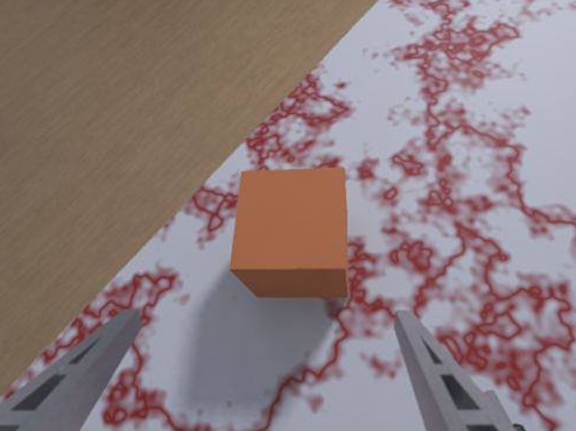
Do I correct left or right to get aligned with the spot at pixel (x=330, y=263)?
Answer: Right!
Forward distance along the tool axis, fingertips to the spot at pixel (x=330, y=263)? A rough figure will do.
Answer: Roughly 0.02m ahead of the tips.
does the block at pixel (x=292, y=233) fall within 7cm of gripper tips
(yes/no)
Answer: yes
